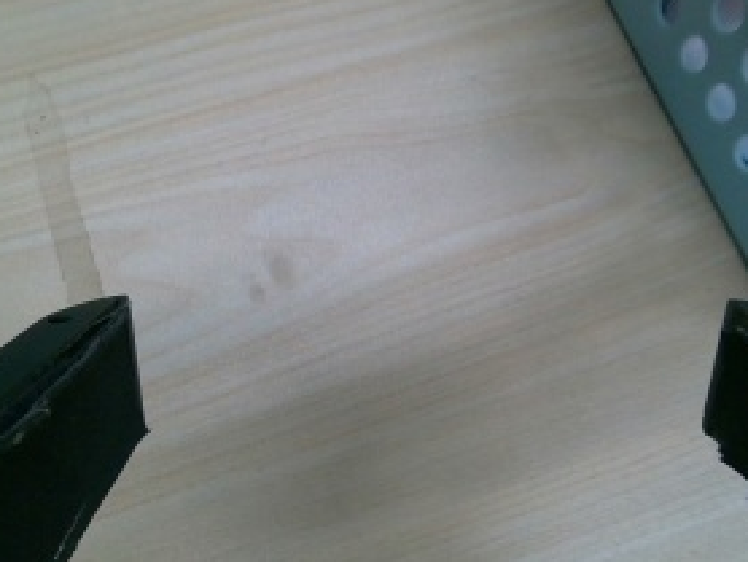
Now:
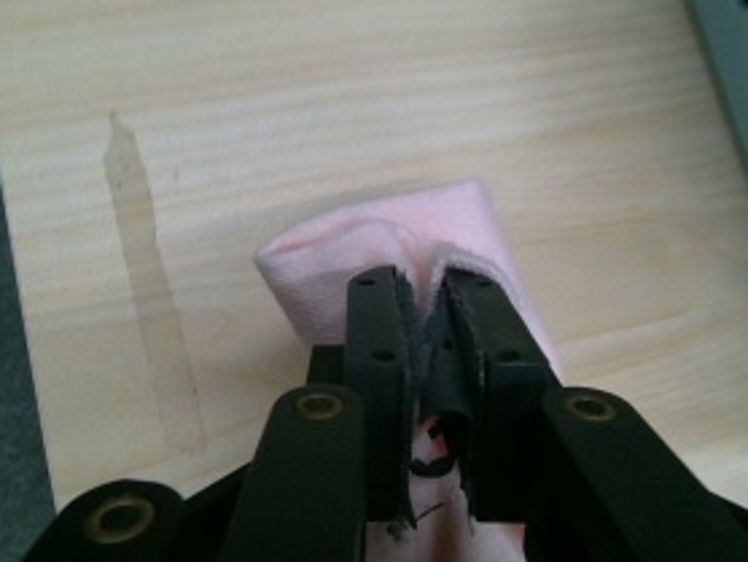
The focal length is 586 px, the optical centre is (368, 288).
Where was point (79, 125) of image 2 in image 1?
[3, 86]
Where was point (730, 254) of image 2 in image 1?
[625, 135]
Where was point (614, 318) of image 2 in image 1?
[508, 205]
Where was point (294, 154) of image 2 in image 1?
[191, 90]
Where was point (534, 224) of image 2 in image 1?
[421, 127]
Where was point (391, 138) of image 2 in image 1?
[280, 66]
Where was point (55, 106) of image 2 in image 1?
out of view
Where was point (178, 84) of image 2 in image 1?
[88, 43]
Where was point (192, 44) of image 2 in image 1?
[100, 9]
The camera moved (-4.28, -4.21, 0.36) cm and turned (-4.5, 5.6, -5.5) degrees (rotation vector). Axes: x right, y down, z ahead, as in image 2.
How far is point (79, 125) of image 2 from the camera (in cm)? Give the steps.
Same point in image 1: (3, 86)
Lens distortion: small
Corrected for the turn = (3, 86) rotated by (4.5, -5.6, 5.5) degrees = (-70, -25)
Shift in y = -25 − 125 = -150 px
Pixels from centre = -25 − 288 = -313 px
Depth = (focal length × move down − pixels from centre × move ahead) / shift = (586 × (-4.21) − (-313) × 0.36) / (-150) = (-2467.06 − (-112.68)) / (-150) = -2354.38 / (-150) = 15.7 cm
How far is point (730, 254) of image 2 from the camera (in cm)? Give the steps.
Same point in image 1: (625, 135)
Lens distortion: small
Corrected for the turn = (625, 135) rotated by (4.5, -5.6, 5.5) degrees = (579, 114)
Shift in x = 579 − 730 = -151 px
Pixels from centre = 579 − 368 = 211 px
Depth = (focal length × move right − pixels from centre × move ahead) / shift = (586 × (-4.28) − 211 × 0.36) / (-151) = (-2508.08 − 75.96) / (-151) = -2584.04 / (-151) = 17.1 cm
